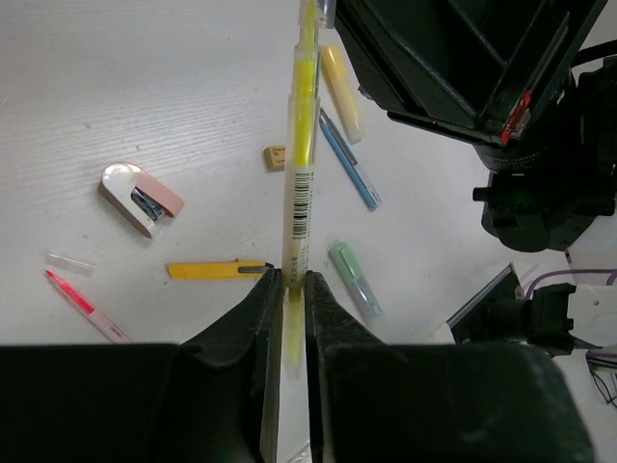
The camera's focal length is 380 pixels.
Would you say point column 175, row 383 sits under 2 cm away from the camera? Nope
